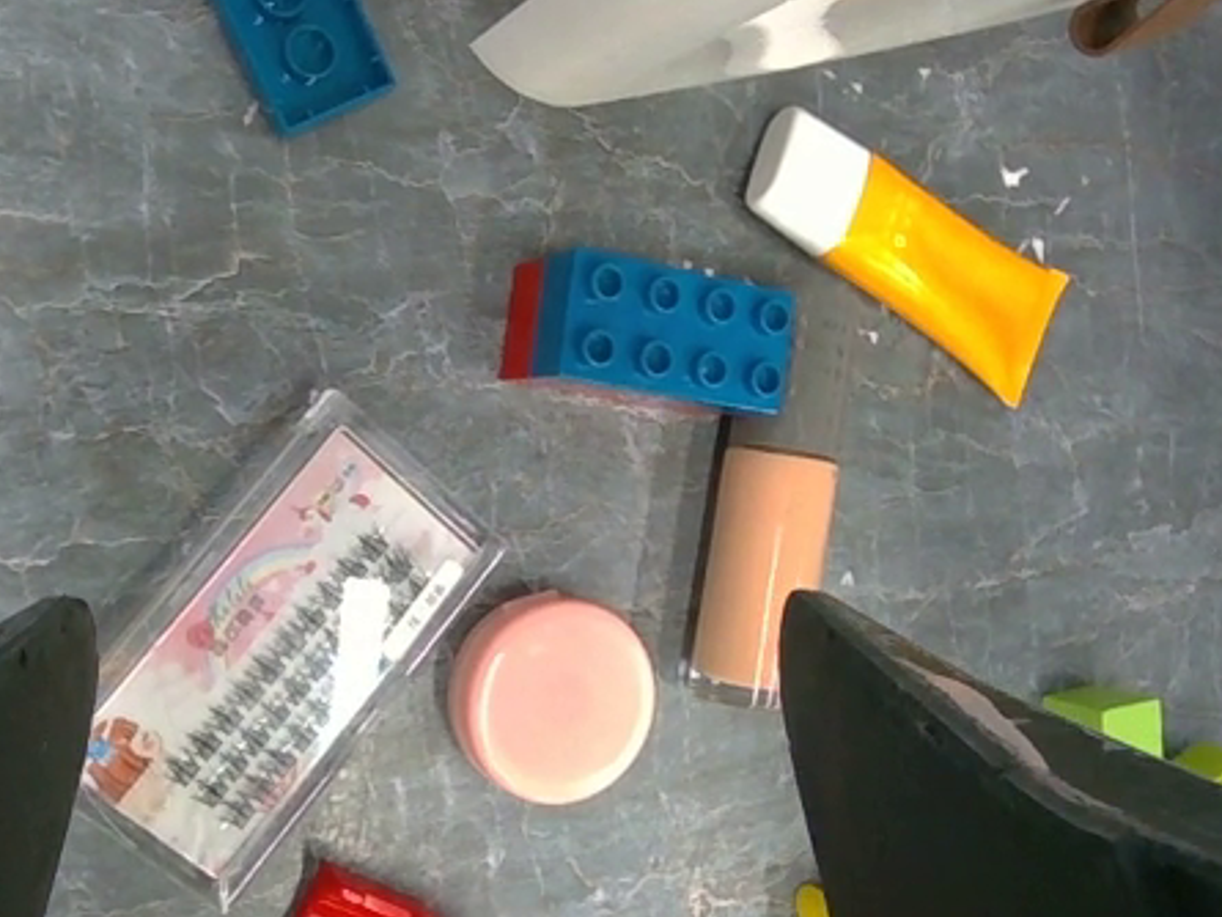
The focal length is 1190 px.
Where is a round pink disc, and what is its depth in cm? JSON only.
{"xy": [553, 674], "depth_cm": 31.1}
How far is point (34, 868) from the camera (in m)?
0.124
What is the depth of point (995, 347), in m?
0.365
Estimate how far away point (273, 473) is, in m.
0.299
